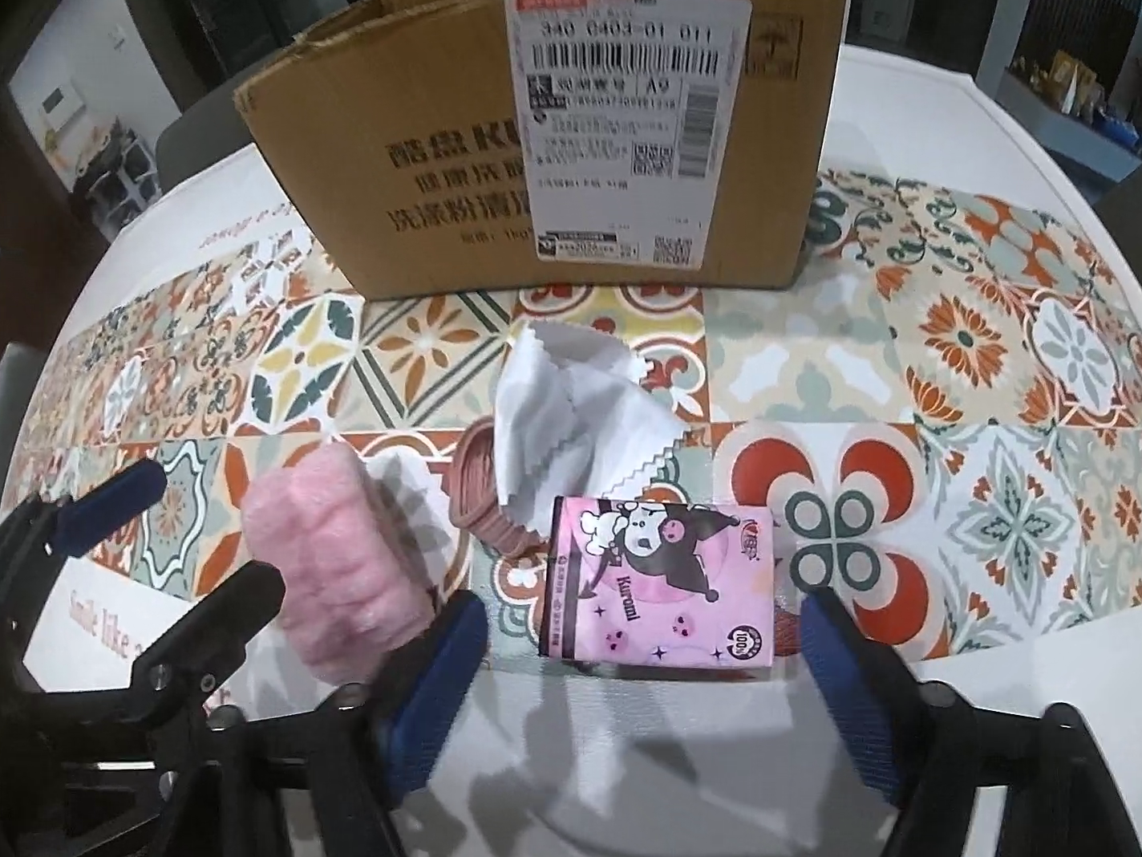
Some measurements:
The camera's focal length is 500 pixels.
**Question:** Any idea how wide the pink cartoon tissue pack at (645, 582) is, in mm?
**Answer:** 69

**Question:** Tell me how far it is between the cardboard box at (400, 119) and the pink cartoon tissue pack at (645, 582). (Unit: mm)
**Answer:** 186

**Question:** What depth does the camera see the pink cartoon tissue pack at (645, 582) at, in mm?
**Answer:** 145

